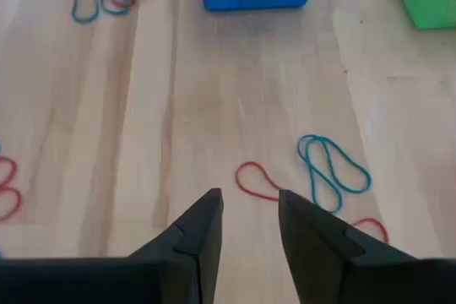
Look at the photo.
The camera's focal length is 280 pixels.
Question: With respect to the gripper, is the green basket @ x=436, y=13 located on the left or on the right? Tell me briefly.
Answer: Hmm, right.

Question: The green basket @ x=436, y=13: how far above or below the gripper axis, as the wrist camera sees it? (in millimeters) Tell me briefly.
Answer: The green basket @ x=436, y=13 is 95 mm up.

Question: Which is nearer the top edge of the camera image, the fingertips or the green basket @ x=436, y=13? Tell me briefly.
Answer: The green basket @ x=436, y=13 is closer to the top edge than the fingertips.

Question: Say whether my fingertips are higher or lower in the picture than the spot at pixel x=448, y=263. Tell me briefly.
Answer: The fingertips are higher in the picture.

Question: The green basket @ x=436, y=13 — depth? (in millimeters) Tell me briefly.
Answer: Roughly 309 mm.

